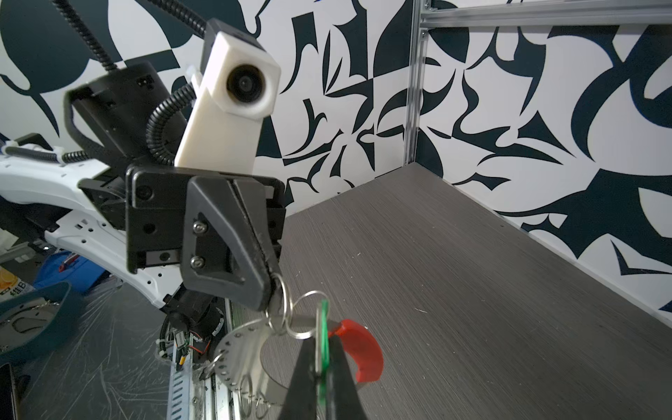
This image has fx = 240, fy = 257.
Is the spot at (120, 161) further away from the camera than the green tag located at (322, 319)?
Yes.
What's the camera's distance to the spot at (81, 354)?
52.9 cm.
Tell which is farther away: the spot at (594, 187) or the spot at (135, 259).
The spot at (594, 187).
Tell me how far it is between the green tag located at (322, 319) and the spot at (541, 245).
67.6 cm.
